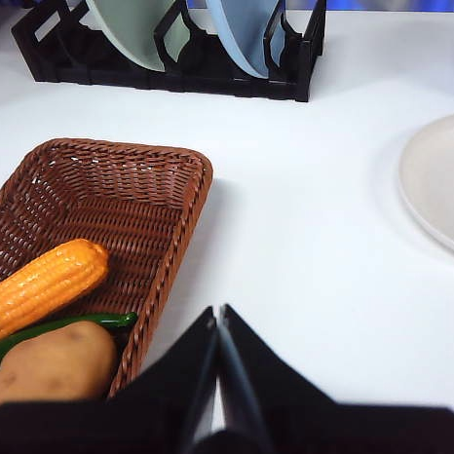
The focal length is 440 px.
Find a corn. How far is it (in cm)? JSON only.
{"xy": [65, 273], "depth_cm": 35.1}
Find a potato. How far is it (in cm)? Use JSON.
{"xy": [67, 364], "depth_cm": 29.0}
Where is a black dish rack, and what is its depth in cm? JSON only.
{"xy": [73, 53], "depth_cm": 62.8}
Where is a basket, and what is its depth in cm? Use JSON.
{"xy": [132, 199], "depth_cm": 45.9}
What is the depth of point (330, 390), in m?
0.331
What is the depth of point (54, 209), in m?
0.452
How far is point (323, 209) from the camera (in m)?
0.440
